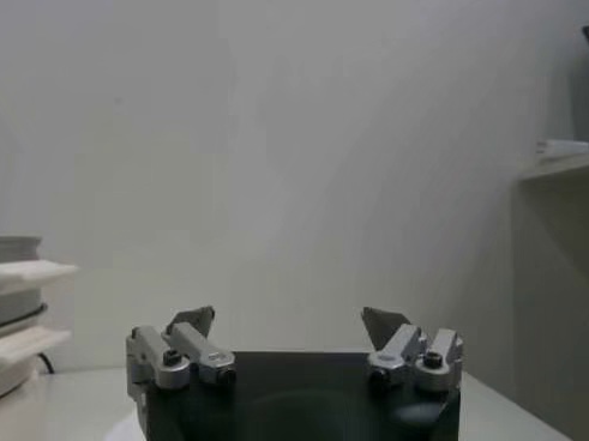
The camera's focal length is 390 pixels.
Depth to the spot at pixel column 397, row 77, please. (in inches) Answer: 28.3 in.
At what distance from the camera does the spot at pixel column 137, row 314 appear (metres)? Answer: 0.652 m.
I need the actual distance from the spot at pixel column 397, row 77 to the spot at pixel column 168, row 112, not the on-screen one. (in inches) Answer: 16.3 in.
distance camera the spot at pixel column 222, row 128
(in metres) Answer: 0.681 m.
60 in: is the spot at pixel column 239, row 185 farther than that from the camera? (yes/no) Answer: No.
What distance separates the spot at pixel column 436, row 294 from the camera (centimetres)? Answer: 71.1 cm.
